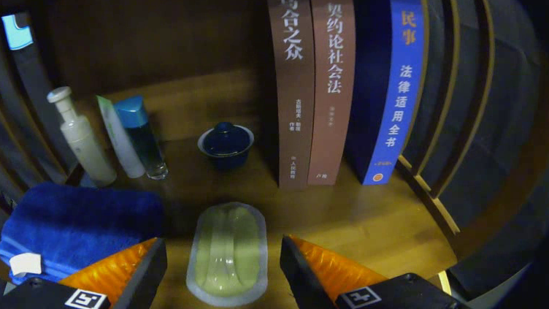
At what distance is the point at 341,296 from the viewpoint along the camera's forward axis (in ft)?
0.236

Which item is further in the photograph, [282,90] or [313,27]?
[282,90]

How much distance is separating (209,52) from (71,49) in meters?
0.246

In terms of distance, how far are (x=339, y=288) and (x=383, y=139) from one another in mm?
213

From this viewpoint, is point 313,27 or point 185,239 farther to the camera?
point 185,239

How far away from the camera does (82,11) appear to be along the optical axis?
214 millimetres

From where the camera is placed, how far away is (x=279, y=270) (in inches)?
8.29

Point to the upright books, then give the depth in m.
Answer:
[309, 82], 0.210 m

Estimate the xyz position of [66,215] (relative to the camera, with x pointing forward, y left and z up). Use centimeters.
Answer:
(17.1, 21.1, -7.8)

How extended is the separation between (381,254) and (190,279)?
194mm

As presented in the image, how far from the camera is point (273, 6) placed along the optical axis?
162 millimetres

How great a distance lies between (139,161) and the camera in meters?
0.307

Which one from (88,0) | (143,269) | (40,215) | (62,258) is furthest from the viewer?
(88,0)

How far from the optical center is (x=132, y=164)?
0.304 meters

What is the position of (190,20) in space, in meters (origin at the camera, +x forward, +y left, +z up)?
(0.283, 0.111, 0.227)

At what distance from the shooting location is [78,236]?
0.158m

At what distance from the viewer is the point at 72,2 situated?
194 mm

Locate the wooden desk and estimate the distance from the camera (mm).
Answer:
(372, 227), 250 mm

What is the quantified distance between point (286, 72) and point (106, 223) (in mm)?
236
